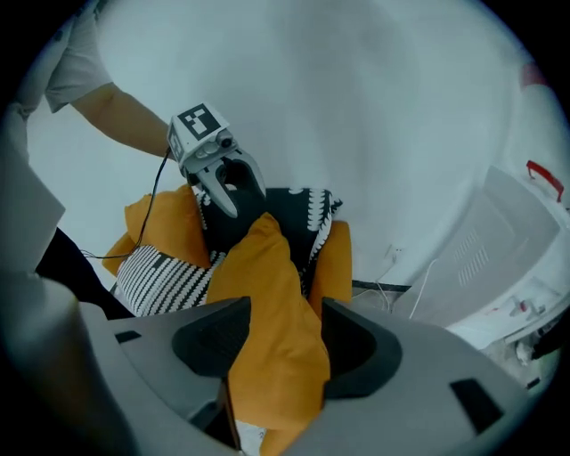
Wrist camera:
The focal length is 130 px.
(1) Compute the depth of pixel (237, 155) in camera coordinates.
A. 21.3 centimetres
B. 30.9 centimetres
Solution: A
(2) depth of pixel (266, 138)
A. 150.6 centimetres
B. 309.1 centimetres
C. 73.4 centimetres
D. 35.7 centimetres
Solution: D
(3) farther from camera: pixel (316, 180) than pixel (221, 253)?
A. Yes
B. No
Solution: B
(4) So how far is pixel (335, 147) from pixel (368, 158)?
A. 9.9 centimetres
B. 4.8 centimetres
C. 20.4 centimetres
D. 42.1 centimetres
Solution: A
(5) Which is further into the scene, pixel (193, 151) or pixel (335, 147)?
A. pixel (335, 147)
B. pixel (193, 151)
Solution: A
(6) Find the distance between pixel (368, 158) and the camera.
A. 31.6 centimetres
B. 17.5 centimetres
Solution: A
